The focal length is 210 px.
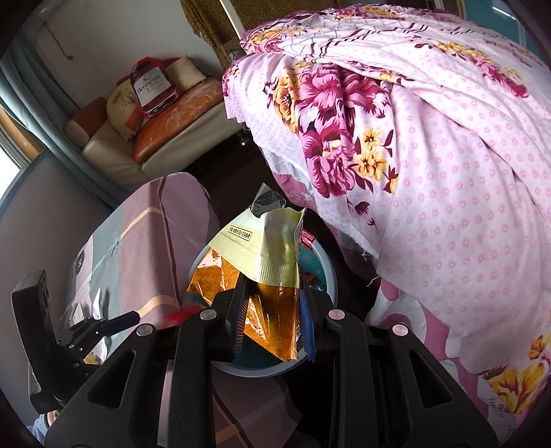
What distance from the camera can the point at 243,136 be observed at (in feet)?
4.15

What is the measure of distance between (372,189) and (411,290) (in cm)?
10.9

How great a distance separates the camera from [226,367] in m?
0.23

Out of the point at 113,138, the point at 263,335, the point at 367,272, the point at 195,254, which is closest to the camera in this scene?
the point at 263,335

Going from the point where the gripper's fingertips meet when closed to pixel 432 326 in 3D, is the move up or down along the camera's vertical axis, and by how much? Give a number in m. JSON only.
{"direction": "down", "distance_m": 0.089}

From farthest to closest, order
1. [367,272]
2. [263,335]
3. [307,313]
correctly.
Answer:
[367,272]
[263,335]
[307,313]

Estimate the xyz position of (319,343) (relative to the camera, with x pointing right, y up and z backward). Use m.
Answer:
(0.017, -0.044, -0.067)

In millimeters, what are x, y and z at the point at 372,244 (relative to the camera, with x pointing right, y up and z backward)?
(117, -25, -227)

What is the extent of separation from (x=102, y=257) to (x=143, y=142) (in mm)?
864

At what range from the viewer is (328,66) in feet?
0.84

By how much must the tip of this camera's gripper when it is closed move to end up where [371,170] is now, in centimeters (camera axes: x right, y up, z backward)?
(9.9, 9.0, -6.3)

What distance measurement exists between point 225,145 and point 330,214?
3.936 ft

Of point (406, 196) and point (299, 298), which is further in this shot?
point (406, 196)

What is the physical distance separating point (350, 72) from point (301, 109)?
0.329 feet

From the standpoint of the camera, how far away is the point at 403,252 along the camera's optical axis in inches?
6.26

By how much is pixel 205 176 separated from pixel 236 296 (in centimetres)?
130.7

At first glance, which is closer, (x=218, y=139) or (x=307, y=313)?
(x=307, y=313)

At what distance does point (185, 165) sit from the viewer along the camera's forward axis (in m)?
1.12

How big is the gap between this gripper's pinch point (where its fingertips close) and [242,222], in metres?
0.04

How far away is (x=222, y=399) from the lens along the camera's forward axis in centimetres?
21.2

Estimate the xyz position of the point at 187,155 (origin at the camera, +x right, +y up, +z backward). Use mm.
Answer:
(-479, 380, -1090)

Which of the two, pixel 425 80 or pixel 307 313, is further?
pixel 425 80

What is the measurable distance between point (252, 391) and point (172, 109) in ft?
4.46

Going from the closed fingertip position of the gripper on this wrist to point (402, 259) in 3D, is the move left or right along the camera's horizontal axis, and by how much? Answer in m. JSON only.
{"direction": "right", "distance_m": 0.115}

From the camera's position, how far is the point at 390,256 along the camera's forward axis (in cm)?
17.2

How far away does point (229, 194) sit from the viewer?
113.8 cm

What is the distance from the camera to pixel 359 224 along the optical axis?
0.806ft
